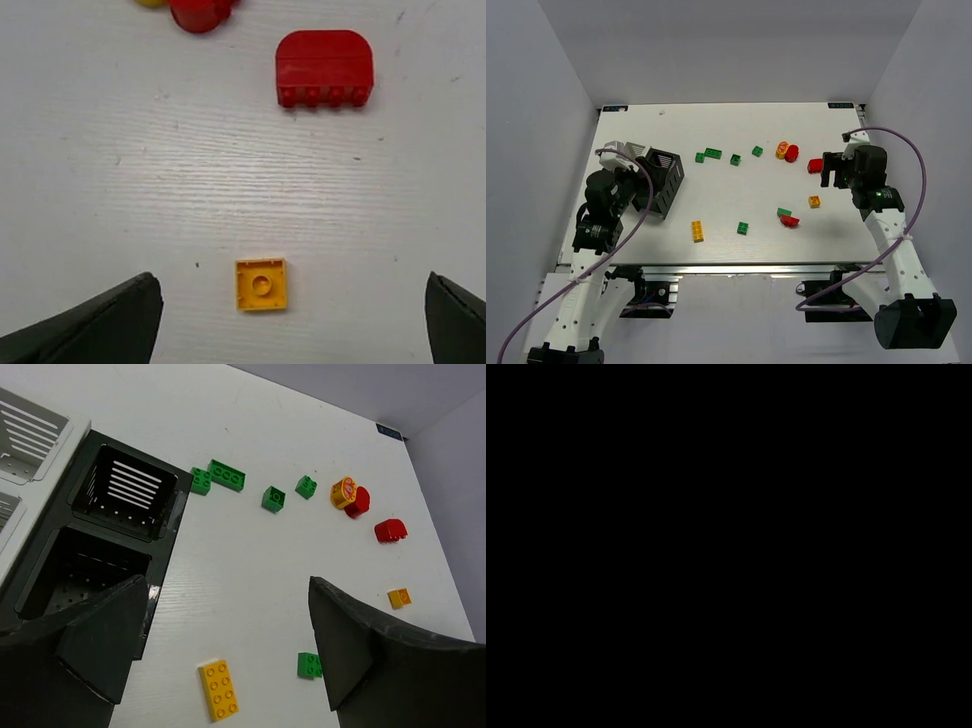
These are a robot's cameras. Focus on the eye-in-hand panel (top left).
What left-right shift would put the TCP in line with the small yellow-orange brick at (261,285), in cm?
left 2.7 centimetres
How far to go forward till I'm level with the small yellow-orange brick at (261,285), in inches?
3.6 inches
